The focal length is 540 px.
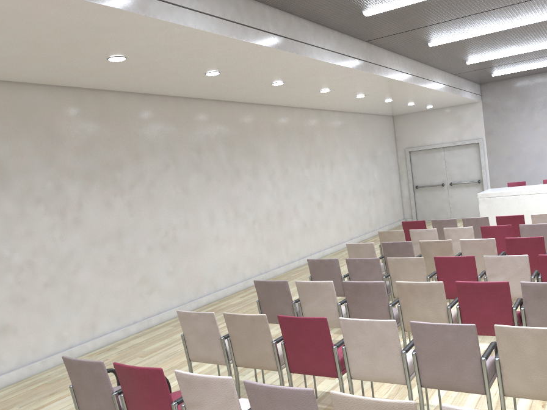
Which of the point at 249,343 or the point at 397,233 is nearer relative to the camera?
the point at 249,343

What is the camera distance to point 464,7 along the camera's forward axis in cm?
740

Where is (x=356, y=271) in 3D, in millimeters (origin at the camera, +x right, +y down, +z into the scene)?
(1023, 826, 6696)

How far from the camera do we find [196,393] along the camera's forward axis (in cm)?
328

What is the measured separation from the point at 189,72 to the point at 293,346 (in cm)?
422

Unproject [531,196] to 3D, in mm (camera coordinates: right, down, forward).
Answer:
(5807, -200, 12160)

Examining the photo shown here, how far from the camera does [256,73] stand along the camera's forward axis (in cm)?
774

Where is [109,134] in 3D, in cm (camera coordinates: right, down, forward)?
(-234, -101, 772)

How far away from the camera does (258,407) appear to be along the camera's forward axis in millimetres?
3036

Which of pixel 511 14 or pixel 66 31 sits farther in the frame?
pixel 511 14

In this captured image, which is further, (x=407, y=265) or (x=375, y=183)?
(x=375, y=183)

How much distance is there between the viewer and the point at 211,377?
317cm

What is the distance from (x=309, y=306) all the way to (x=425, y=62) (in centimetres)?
743

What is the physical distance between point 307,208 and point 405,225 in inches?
112

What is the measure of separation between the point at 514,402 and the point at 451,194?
13.6 m

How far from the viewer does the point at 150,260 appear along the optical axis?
8210 mm

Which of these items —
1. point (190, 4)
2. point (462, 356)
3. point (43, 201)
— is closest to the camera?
point (462, 356)

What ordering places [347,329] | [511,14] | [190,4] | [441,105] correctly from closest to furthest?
[347,329], [190,4], [511,14], [441,105]

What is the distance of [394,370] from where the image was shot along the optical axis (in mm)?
3961

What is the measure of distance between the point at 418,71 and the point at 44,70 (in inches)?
295

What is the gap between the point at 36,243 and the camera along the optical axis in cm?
665

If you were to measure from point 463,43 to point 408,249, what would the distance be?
4469 millimetres

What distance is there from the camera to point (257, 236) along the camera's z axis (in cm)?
1063
